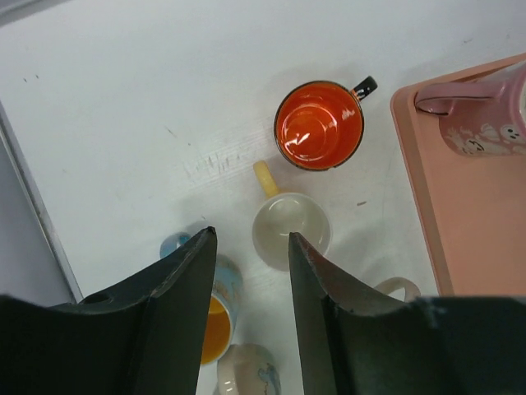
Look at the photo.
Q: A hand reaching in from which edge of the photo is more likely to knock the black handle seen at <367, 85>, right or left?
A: Right
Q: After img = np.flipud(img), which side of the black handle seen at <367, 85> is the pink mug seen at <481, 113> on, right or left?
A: Right
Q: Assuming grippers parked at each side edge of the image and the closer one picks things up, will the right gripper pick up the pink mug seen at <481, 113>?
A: Yes
